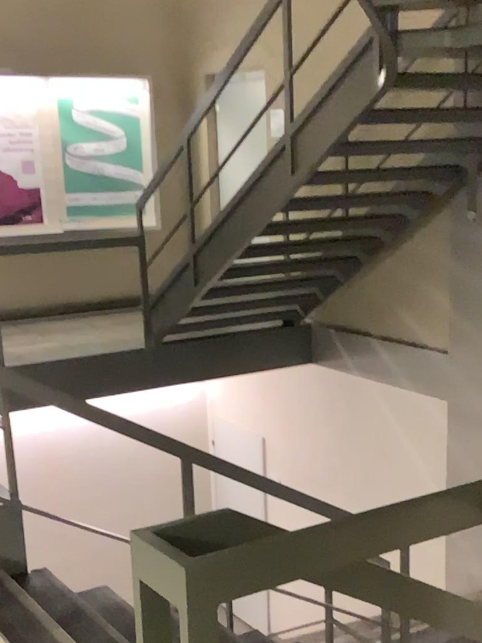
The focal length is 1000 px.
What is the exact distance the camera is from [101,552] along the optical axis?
4574 mm

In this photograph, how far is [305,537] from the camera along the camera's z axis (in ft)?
5.58

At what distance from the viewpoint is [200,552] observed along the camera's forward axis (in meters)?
1.71

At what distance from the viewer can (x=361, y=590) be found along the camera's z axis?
175cm

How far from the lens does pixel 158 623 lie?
5.64 ft

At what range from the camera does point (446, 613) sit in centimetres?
201

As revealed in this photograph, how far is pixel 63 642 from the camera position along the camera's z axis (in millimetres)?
3532
